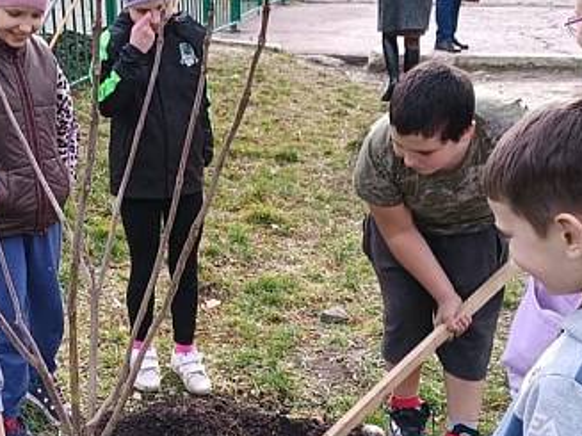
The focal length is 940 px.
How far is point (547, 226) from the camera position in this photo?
4.27ft

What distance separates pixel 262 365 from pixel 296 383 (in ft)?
0.59

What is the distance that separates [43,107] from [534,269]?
1823mm

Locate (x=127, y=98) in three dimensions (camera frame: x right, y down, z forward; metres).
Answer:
(-0.52, -0.38, 2.93)

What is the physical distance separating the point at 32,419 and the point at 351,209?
8.94 feet

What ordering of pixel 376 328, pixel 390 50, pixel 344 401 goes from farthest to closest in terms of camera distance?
pixel 390 50
pixel 376 328
pixel 344 401

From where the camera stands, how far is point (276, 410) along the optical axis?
125 inches

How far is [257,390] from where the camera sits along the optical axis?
10.9ft

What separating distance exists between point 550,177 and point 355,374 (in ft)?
7.61

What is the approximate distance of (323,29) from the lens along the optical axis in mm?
11810

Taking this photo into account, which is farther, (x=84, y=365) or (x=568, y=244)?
(x=84, y=365)

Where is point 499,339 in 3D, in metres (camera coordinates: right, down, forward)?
(0.84, 0.50, 3.93)

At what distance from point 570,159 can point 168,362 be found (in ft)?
8.13

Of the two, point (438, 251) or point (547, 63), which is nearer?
point (438, 251)

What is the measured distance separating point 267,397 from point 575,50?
8.18 meters

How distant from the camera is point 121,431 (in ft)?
9.53

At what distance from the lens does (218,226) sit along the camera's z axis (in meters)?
4.91

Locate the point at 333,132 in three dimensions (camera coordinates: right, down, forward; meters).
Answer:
(0.30, -0.62, 6.84)

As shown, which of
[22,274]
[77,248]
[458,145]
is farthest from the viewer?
[22,274]

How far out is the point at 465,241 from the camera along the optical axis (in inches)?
104

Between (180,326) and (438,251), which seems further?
(180,326)

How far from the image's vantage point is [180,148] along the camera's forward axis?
3054 mm

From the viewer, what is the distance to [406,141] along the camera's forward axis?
7.50ft
